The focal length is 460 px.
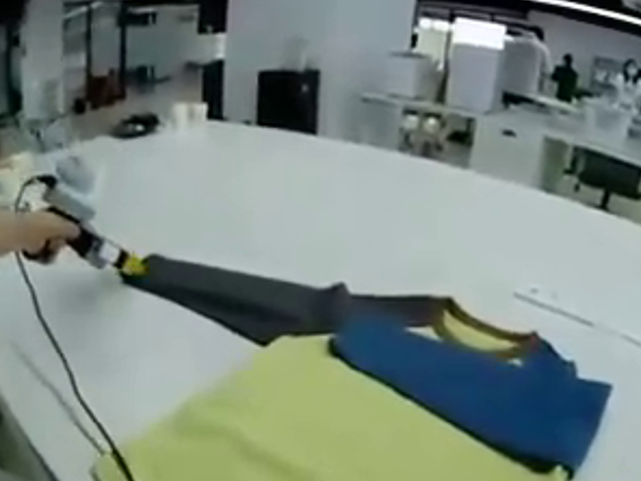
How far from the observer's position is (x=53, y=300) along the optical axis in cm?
58.3

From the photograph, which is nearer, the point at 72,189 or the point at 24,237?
the point at 24,237

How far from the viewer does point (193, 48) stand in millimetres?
5343

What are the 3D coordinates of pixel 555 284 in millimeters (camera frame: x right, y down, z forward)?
(364, 61, 645)

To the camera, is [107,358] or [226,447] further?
[107,358]

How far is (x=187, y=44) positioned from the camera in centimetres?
546.4

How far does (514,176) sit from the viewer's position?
2368 mm

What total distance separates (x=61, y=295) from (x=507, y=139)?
2.31 metres

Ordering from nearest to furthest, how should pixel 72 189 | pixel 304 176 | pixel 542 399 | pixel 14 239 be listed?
pixel 542 399
pixel 14 239
pixel 72 189
pixel 304 176

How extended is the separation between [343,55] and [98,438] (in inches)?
113.91

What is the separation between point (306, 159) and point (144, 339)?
0.81 m

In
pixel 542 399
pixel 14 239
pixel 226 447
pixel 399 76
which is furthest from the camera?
pixel 399 76

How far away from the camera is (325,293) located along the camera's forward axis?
0.60 m

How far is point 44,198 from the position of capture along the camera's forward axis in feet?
1.70

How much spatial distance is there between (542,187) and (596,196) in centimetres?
87.6

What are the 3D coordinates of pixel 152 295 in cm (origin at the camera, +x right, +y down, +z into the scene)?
(-23.0, 6.7, 59.5)

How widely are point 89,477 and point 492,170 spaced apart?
8.126 feet

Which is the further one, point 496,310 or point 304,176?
point 304,176

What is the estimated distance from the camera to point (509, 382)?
1.404ft

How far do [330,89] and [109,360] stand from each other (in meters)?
2.70

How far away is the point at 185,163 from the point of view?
1.20m

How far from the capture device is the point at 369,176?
1.10 m

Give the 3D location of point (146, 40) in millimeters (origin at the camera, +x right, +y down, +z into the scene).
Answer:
(-2382, -2713, 5410)
